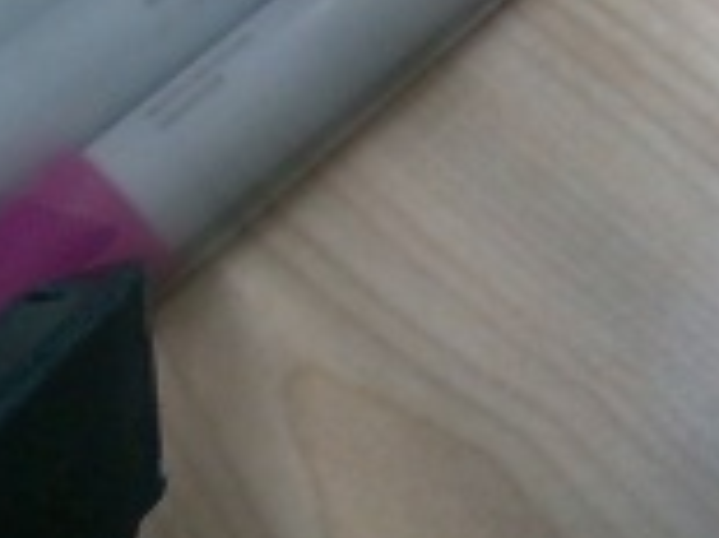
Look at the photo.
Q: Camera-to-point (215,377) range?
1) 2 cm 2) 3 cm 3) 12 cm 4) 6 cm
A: 3
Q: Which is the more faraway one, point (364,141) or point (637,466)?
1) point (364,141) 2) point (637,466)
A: 1
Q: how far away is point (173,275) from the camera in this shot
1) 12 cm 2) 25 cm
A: 1
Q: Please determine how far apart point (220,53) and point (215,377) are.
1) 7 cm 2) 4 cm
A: 2
